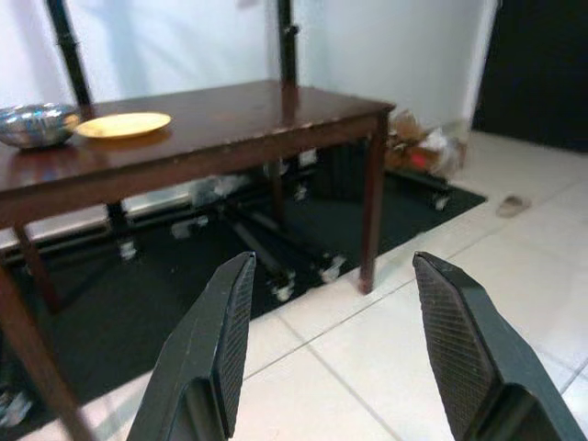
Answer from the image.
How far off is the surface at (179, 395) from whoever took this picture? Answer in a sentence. From the lens, the surface at (179, 395) is about 6.4cm away.
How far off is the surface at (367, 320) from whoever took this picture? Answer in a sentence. From the lens, the surface at (367, 320) is about 110.7cm away.
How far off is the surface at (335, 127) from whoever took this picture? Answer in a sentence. From the lens, the surface at (335, 127) is about 85.2cm away.
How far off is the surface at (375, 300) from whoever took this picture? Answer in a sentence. From the lens, the surface at (375, 300) is about 118.1cm away.
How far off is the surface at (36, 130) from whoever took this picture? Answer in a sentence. From the lens, the surface at (36, 130) is about 67.2cm away.
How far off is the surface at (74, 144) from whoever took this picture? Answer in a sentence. From the lens, the surface at (74, 144) is about 71.3cm away.
